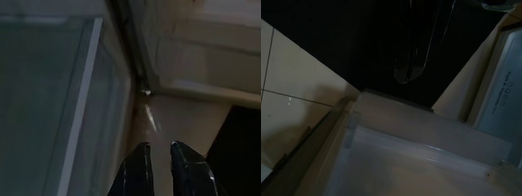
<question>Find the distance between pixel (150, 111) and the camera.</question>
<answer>29.9 inches</answer>
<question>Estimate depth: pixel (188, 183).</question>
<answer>3.2 inches</answer>
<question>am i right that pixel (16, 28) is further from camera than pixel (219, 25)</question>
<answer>Yes</answer>
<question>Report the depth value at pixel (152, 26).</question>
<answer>18.1 inches</answer>
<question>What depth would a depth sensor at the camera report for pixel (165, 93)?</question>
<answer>29.9 inches</answer>
